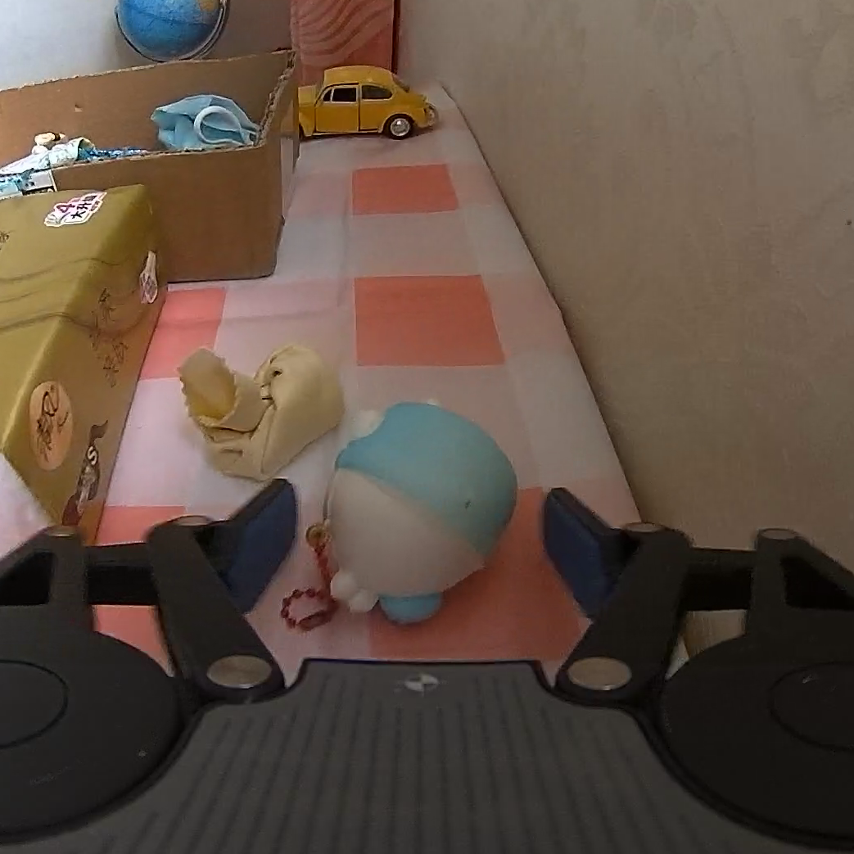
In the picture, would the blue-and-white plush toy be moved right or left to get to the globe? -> left
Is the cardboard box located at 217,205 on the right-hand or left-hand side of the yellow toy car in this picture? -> left
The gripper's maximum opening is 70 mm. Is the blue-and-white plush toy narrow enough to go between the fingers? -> yep
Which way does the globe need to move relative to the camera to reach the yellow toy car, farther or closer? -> closer
